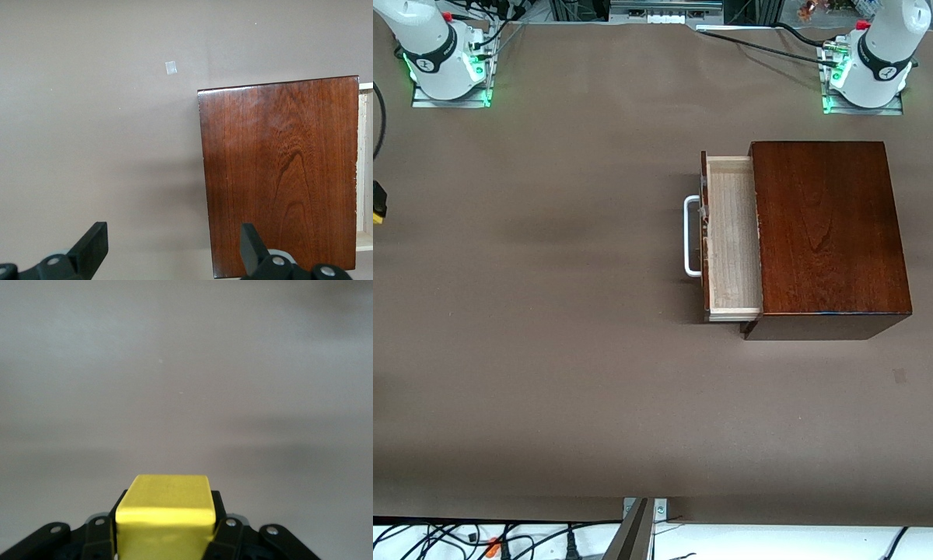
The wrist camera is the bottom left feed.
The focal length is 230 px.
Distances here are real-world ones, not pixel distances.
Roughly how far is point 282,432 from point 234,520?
0.36m

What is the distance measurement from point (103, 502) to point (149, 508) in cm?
40.9

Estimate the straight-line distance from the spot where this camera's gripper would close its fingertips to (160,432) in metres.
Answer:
0.28

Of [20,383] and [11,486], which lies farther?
[11,486]

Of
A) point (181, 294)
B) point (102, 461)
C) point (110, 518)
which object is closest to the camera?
point (110, 518)

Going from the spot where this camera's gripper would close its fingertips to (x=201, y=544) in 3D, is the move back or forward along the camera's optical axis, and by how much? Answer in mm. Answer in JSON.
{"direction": "back", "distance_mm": 44}

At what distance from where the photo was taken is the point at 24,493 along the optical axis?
47.5cm

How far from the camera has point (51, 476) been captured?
1.526 feet

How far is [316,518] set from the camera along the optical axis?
477 mm

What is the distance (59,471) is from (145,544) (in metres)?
0.42

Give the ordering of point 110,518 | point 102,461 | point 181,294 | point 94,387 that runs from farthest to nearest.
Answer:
1. point 102,461
2. point 94,387
3. point 181,294
4. point 110,518

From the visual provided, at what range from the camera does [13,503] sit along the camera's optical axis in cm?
48.1

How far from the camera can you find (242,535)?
0.10 meters

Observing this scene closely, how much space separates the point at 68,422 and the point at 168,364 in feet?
0.75

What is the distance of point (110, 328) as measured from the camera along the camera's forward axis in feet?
1.31

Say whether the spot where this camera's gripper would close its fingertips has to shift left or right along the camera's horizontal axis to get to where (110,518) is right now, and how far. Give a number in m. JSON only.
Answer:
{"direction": "left", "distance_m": 0.031}

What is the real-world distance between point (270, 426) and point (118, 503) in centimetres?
36.5

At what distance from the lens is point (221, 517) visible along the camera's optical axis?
4.76 inches

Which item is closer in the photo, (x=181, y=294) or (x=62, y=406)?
(x=181, y=294)

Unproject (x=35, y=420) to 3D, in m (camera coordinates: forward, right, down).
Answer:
(0.439, -0.299, -0.001)

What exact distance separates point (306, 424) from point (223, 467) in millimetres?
182

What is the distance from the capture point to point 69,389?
0.42 meters

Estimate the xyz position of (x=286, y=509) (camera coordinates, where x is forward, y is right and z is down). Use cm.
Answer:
(47.3, 20.9, 18.7)

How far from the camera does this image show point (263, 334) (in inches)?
15.68

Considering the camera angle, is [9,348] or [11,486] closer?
[9,348]

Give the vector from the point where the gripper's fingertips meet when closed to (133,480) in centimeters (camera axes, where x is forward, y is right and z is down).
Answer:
(30.0, -10.2, 6.3)

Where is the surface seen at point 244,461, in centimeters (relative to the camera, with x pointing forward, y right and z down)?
(45.1, 11.2, 8.0)
